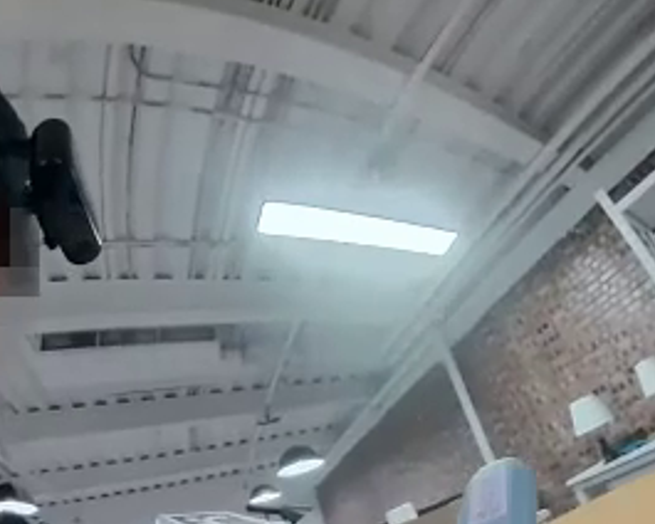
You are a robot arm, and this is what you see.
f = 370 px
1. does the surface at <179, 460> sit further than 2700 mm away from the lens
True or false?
true
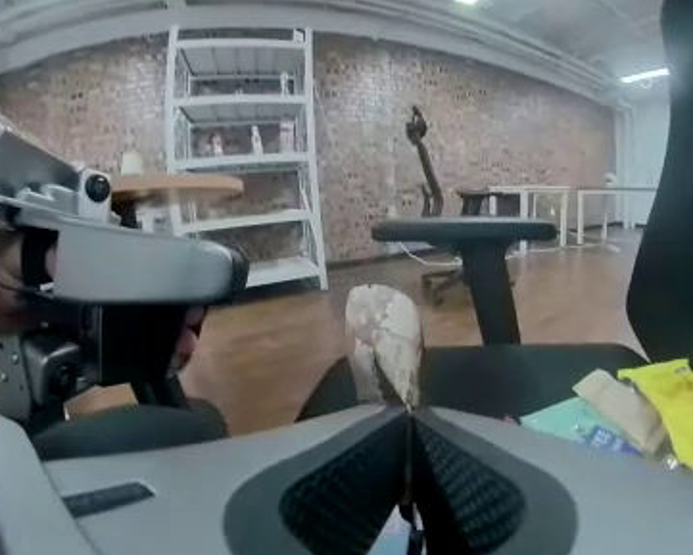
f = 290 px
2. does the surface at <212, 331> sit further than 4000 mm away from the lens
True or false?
false
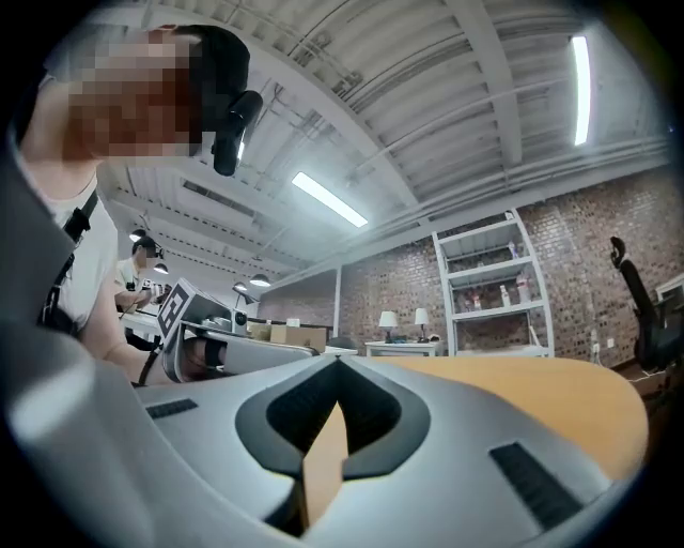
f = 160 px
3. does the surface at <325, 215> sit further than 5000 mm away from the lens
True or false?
false
